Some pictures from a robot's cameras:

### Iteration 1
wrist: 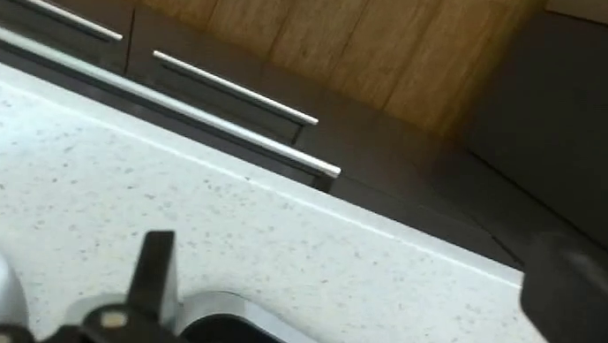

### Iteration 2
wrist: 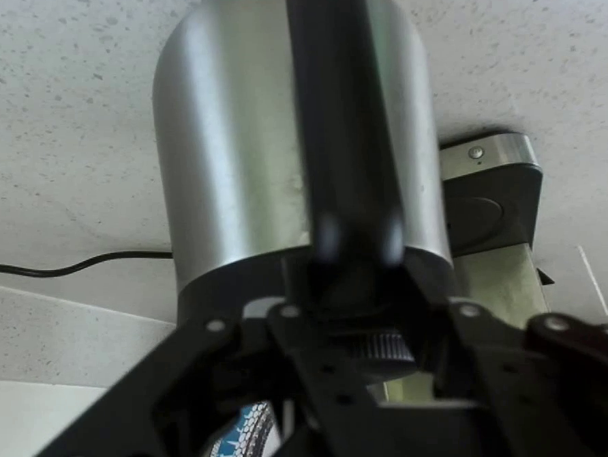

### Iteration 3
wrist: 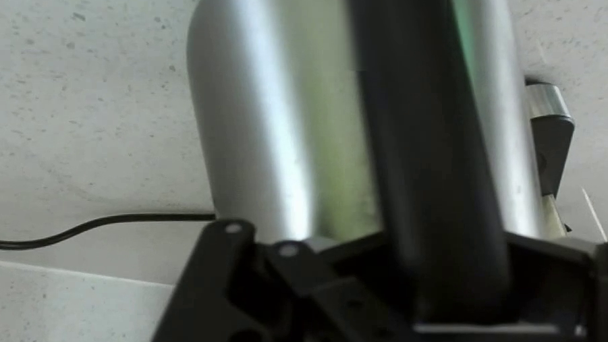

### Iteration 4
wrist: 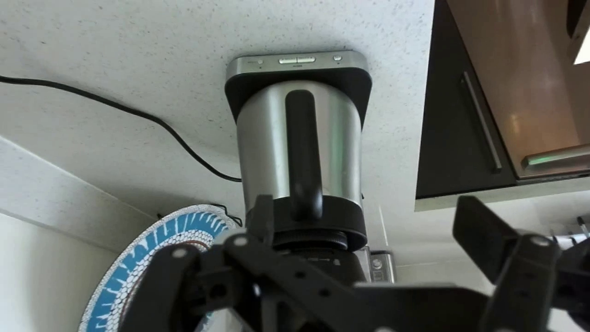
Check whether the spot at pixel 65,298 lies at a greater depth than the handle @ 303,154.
yes
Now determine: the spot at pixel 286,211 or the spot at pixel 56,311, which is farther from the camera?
the spot at pixel 56,311
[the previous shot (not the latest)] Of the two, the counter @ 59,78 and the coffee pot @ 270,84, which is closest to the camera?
the coffee pot
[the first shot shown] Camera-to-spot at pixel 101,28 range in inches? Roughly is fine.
22 inches
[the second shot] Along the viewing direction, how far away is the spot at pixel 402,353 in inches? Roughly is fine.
7 inches
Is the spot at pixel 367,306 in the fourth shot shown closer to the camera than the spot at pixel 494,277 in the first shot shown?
yes
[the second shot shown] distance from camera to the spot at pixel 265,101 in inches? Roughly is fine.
7 inches
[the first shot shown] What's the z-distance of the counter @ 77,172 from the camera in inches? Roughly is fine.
14 inches
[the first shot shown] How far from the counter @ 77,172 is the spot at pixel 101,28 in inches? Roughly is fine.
9 inches
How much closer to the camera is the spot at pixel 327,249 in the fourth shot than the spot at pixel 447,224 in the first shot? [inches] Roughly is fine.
12 inches
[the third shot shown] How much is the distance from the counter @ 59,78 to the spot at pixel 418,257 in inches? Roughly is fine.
9 inches
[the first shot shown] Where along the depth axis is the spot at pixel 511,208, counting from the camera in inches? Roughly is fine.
36 inches
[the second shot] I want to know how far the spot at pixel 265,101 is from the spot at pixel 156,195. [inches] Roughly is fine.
10 inches
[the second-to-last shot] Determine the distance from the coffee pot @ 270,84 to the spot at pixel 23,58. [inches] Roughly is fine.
6 inches
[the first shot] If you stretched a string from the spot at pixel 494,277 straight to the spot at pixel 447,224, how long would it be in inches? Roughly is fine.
6 inches
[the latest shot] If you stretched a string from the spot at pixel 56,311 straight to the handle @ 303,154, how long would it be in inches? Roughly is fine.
22 inches
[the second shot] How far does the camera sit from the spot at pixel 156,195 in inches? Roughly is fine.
16 inches
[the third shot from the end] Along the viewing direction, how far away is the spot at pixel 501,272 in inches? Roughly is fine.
20 inches
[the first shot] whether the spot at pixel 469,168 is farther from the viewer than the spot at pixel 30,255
yes
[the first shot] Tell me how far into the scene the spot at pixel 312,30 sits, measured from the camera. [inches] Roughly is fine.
50 inches
